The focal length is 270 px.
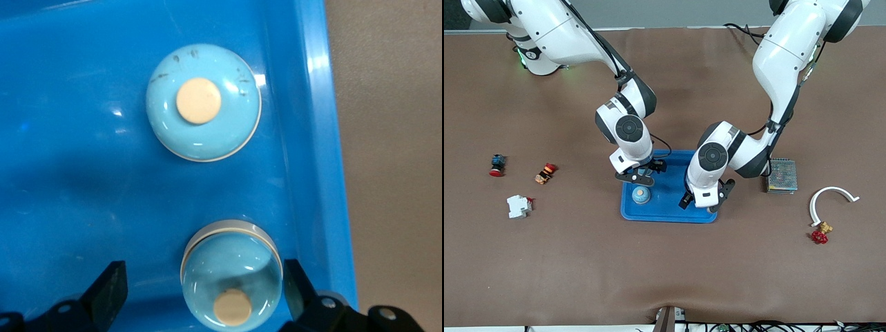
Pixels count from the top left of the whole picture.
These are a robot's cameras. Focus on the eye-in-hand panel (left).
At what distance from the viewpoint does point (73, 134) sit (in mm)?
165

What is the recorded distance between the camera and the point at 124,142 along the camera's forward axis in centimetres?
16.5

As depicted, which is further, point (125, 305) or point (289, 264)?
point (125, 305)

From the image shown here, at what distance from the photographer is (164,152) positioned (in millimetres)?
166

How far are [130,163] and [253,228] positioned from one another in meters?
0.086

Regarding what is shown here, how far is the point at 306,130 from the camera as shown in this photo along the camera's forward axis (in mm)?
136

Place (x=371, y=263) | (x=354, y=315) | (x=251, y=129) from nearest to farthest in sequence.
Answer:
(x=354, y=315) → (x=251, y=129) → (x=371, y=263)

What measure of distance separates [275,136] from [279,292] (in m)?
0.090

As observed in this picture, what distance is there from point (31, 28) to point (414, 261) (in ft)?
0.925

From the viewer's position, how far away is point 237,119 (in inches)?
5.02

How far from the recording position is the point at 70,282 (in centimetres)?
18.3

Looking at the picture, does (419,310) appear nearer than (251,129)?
No

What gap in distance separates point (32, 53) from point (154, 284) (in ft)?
0.537

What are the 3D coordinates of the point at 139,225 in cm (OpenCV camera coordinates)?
(-5.5, 3.8, 17.5)

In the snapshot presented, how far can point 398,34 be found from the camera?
154mm

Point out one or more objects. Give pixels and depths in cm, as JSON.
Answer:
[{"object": "blue bell", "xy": [232, 275], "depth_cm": 14.1}]

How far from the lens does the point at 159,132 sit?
0.439 feet

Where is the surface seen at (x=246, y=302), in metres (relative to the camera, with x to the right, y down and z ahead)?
(0.012, 0.069, 0.135)
